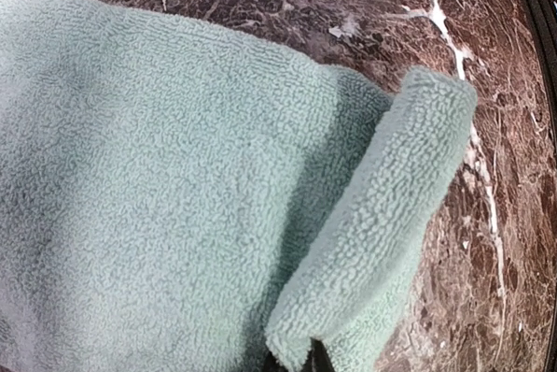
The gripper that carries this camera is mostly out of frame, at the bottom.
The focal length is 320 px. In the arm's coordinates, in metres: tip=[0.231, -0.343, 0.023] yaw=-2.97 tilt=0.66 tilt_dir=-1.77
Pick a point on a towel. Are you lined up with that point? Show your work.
Towel: at (218, 197)
Going straight down, the gripper lands at: (288, 344)
Error right in the picture: about -0.024 m
Error up in the picture: about 0.050 m
Picture right, in the arm's axes = (cos(yaw), sin(yaw)) = (cos(-2.97), sin(-2.97)) = (-0.985, -0.171)
Picture up, in the arm's axes = (-sin(yaw), cos(yaw)) = (0.171, -0.985)
Move = error right * picture right + error up * picture up = -0.024 * (-0.985, -0.171) + 0.050 * (0.171, -0.985) = (0.032, -0.045) m
Target = tip + move = (0.231, -0.343) + (0.032, -0.045) = (0.263, -0.388) m
Distance to move = sqrt(0.032^2 + (-0.045)^2) = 0.055 m
Lined up (within 0.02 m)? 0.055 >= 0.02, so no
